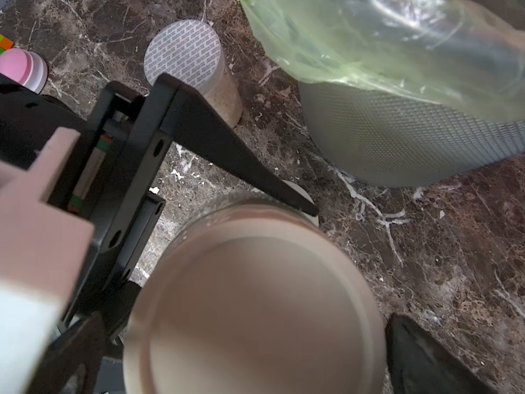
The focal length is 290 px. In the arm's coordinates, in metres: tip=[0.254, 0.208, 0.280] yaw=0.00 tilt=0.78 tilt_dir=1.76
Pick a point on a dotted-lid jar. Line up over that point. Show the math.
Dotted-lid jar: pixel (183, 59)
Where the gripper would land: (242, 329)
Offset right in the picture ≈ -0.088 m
Offset up in the picture ≈ 0.201 m
Picture right, in the arm's axes = (cos(yaw), sin(yaw)) = (cos(0.00), sin(0.00)) = (1.000, 0.000)
Picture up, in the arm's axes = (-sin(yaw), cos(yaw)) = (0.000, 1.000)
Move = offset right × picture right + offset up × picture up = -0.088 × (1.000, 0.000) + 0.201 × (0.000, 1.000) = (-0.088, 0.201) m
Target = tip + move = (0.254, 0.208) + (-0.088, 0.201) = (0.166, 0.409) m
Length of the move = √((-0.088)² + 0.201²) = 0.219 m
Lined up before the move (within 0.02 m)? 0.219 ≥ 0.02, so no
